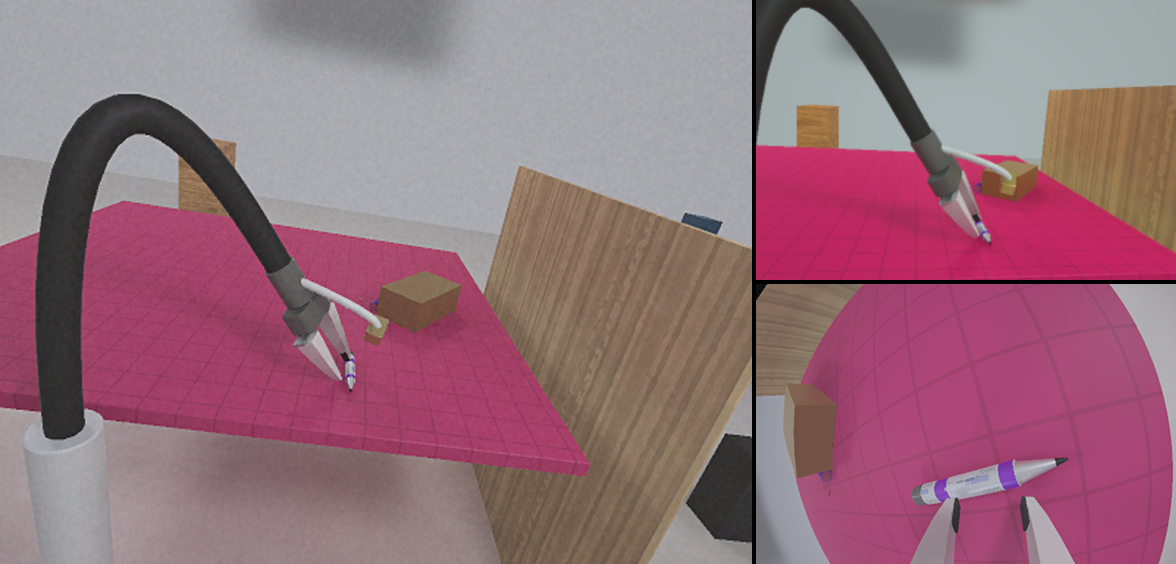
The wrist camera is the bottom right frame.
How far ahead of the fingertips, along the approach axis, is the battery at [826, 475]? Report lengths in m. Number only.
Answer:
0.080
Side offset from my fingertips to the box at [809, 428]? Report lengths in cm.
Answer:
left: 27.5
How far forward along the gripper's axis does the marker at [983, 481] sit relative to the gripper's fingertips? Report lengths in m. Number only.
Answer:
0.008
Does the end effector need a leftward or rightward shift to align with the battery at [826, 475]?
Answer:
left
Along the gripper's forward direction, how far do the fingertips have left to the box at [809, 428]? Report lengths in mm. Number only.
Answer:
81
